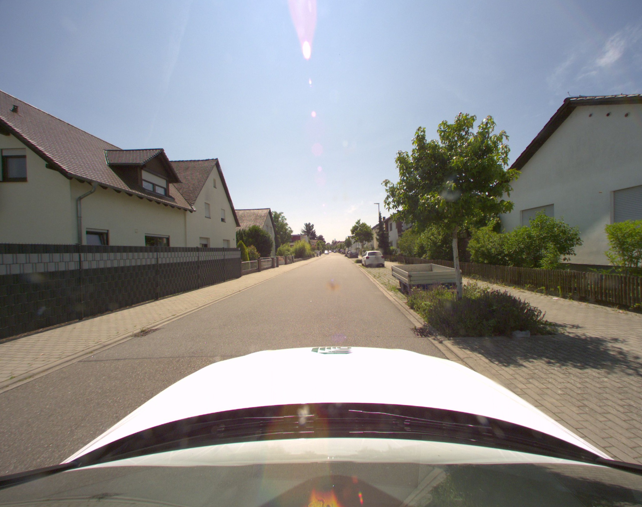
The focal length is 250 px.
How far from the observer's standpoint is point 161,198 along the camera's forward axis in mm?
13575

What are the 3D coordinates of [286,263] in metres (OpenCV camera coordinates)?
(-4.12, 1.16, 29.99)

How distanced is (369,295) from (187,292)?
724cm

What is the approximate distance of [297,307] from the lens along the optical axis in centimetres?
680

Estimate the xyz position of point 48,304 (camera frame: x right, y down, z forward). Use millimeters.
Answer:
(-6003, 1122, 5599)

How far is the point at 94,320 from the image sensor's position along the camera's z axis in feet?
20.5

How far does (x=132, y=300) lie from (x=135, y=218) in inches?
248

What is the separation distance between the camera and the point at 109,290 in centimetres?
778

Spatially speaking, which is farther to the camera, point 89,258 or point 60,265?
point 89,258

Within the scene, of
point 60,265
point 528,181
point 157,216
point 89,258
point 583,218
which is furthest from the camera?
point 157,216

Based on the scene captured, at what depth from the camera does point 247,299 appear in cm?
821

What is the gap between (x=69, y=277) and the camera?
601cm

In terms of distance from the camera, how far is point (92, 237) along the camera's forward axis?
32.6ft

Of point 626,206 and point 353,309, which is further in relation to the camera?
point 626,206

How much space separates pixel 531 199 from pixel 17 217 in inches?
826

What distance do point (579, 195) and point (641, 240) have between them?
3896 millimetres

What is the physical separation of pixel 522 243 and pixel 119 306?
13435 millimetres

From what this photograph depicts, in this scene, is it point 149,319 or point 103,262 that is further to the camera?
point 103,262

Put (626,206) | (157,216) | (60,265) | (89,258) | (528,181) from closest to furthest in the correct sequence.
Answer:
(60,265) < (89,258) < (626,206) < (528,181) < (157,216)

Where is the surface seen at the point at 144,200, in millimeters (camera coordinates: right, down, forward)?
(-8946, -2667, 12747)

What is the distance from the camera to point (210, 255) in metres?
12.4

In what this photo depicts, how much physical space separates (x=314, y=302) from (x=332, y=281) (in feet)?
15.8

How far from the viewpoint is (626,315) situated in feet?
15.8
